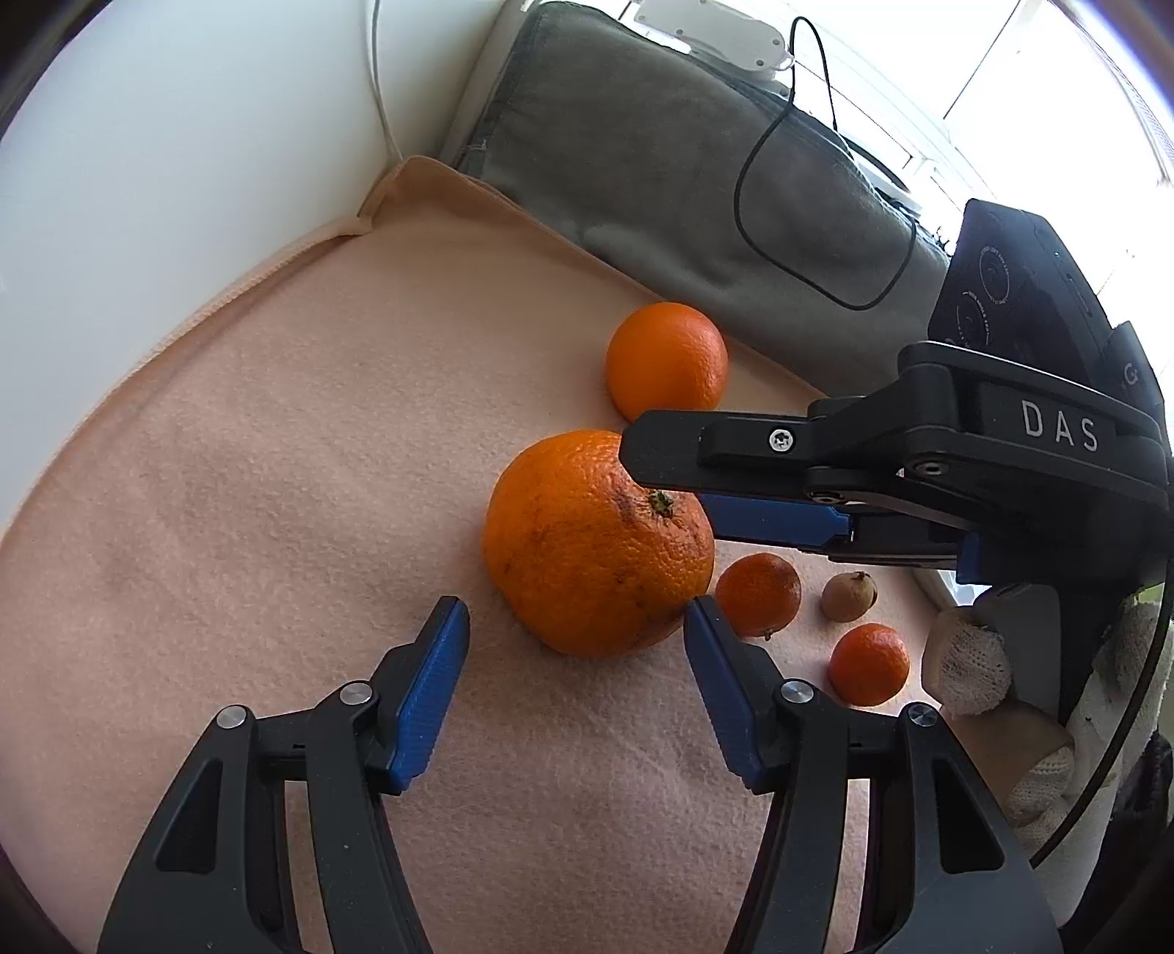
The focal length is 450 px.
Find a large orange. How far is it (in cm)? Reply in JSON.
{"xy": [596, 561], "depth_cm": 11.2}
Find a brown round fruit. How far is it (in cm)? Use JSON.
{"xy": [850, 594], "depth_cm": 19.9}
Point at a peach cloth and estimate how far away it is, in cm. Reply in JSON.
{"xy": [263, 514], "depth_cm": 11.7}
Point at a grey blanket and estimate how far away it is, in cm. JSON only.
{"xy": [609, 133], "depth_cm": 25.1}
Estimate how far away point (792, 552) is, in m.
0.228
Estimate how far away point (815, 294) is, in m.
0.296
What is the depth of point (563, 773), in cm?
11.2
